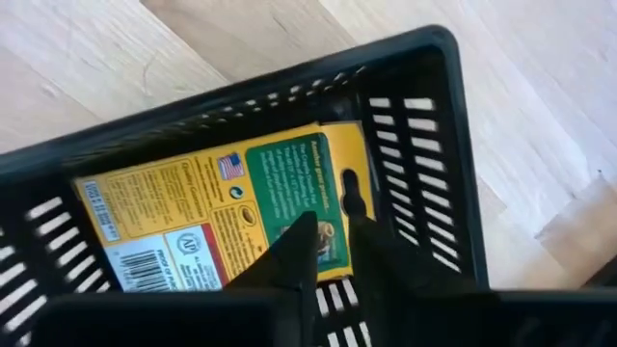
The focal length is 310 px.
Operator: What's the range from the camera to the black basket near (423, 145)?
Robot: roughly 10.8 centimetres
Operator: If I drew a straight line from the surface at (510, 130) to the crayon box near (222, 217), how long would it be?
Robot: roughly 14.3 centimetres
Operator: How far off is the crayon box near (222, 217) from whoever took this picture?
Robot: roughly 12.9 centimetres
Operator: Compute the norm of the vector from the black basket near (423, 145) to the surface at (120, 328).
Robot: roughly 9.9 centimetres
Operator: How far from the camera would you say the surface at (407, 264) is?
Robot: roughly 6.9 centimetres
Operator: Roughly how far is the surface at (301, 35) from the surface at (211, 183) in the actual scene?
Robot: roughly 7.1 centimetres
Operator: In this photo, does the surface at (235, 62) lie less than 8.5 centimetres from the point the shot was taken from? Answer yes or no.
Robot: no
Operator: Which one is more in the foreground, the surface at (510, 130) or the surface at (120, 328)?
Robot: the surface at (120, 328)
